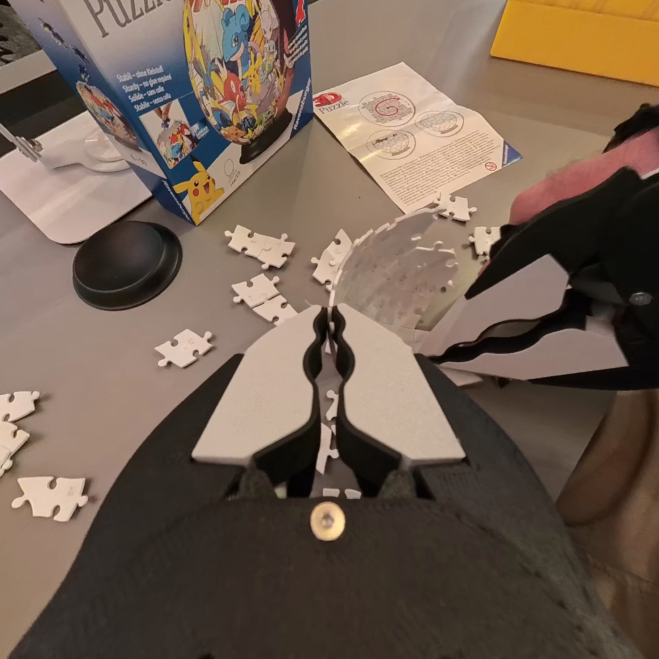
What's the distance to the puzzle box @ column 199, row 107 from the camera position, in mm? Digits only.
204

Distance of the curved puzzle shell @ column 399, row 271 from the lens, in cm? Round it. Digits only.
19

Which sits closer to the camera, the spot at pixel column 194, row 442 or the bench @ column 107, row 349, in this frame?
spot at pixel column 194, row 442

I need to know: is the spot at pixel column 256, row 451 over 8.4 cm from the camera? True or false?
false

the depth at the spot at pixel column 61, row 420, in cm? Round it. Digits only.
19

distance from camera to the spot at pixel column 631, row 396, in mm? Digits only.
209

